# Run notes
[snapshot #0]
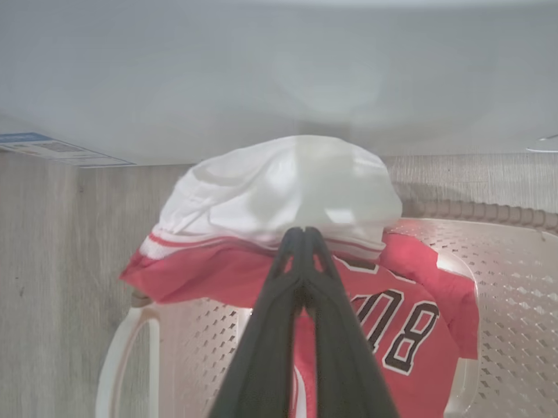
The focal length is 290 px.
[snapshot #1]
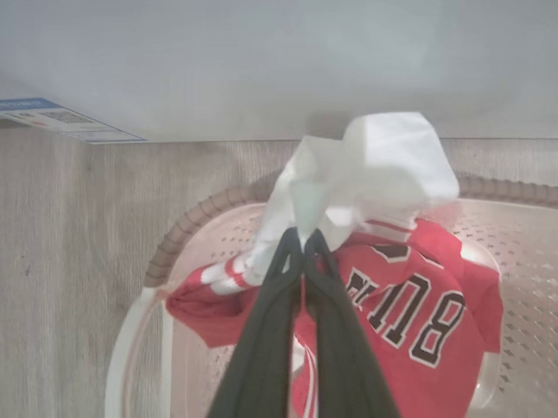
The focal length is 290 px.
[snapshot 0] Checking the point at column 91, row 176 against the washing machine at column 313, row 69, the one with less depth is the washing machine at column 313, row 69.
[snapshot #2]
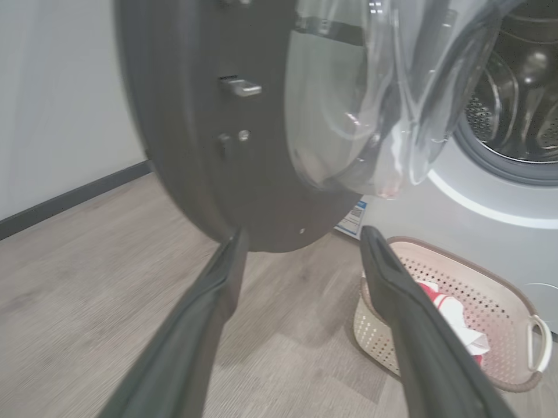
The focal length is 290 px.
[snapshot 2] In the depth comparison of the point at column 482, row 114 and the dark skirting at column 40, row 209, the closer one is the point at column 482, row 114.
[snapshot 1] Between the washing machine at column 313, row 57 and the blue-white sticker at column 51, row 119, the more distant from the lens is the blue-white sticker.
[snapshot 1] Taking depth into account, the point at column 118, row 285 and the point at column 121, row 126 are 176 mm apart.
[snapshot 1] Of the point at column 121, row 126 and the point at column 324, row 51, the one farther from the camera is the point at column 121, row 126.
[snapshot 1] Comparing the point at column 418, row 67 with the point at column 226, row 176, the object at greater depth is the point at column 226, row 176.
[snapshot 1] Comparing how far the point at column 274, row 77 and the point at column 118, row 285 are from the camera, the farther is the point at column 118, row 285.
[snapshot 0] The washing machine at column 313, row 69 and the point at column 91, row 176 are 323 mm apart.
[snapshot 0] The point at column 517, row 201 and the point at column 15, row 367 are 639 mm apart.
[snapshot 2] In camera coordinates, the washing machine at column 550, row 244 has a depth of 482 mm.
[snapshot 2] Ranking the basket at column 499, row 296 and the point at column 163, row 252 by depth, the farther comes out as the point at column 163, row 252.
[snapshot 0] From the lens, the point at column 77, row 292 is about 353 mm away.
